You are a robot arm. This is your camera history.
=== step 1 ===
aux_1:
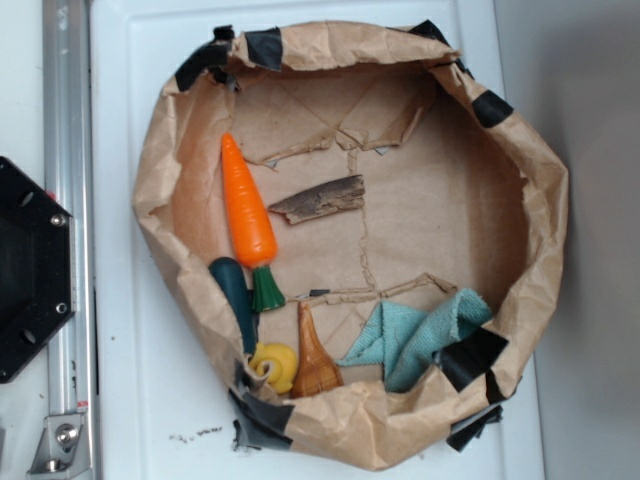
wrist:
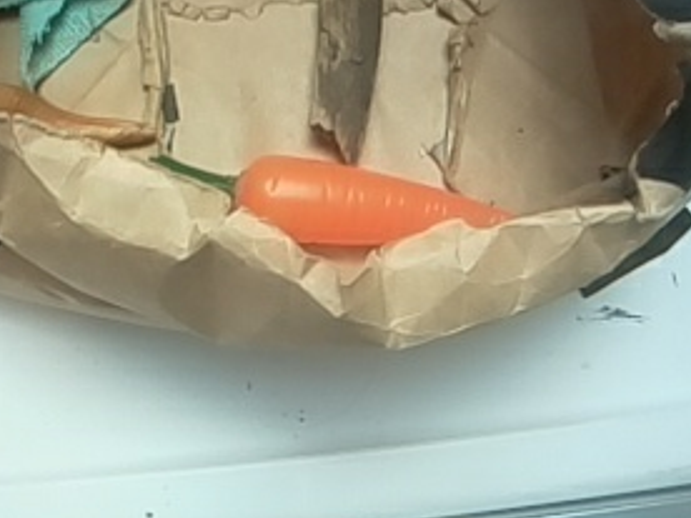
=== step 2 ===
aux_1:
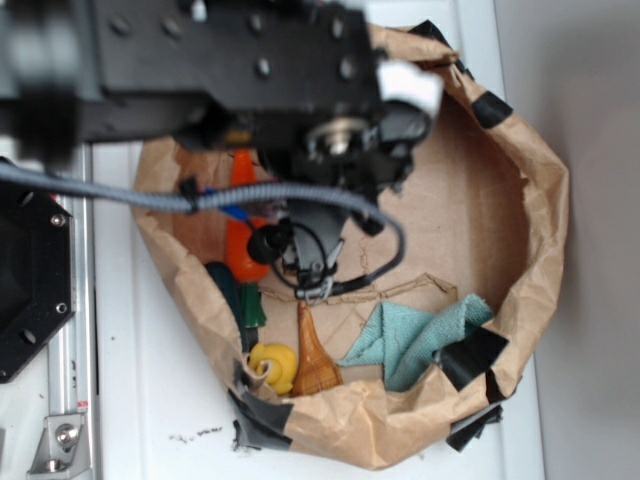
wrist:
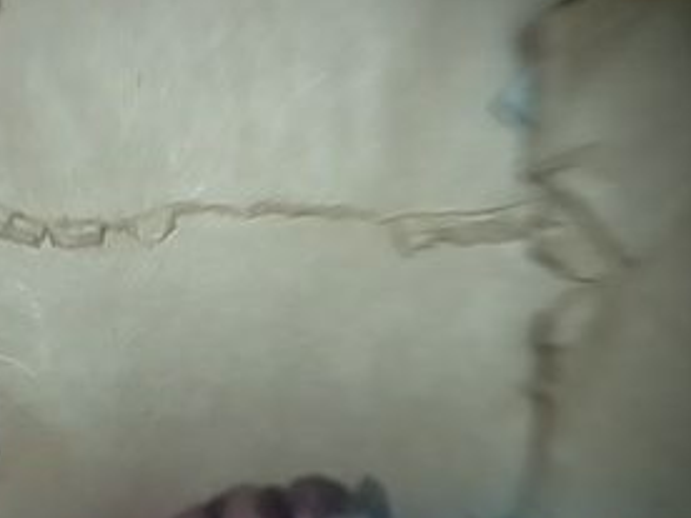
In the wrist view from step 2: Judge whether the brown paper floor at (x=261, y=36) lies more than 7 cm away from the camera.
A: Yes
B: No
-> A
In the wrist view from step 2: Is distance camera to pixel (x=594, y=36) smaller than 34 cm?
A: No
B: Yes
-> B
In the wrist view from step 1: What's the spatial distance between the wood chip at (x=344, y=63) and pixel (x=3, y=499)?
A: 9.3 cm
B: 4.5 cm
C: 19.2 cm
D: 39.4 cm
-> C
